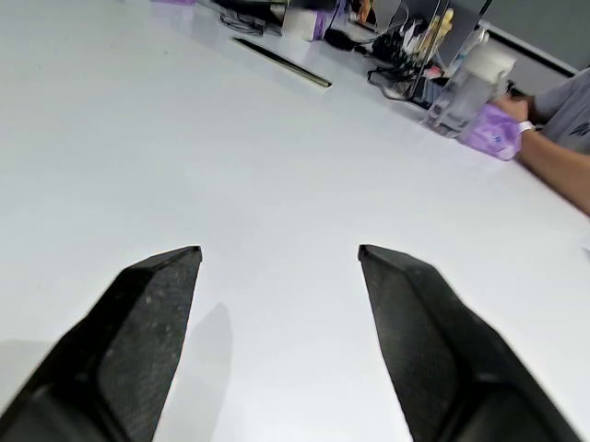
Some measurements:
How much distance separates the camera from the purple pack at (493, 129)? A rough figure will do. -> 58 cm
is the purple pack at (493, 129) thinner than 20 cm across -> yes
